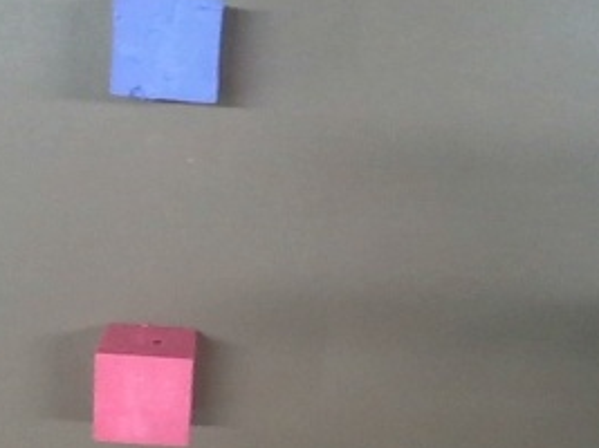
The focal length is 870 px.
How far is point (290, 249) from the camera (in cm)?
57.7
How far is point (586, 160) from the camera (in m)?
0.564
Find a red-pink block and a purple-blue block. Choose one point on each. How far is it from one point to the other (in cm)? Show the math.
Red-pink block: at (142, 359), depth ≈ 53.5 cm
Purple-blue block: at (167, 30), depth ≈ 48.7 cm
Offset in the image plane ≈ 19.0 cm
Depth offset = 53.5 − 48.7 = 4.8 cm
Distance = √(offset in the image plane² + depth offset²) = √(19.0² + 4.8²) = 19.6 cm
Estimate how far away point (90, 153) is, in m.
0.561
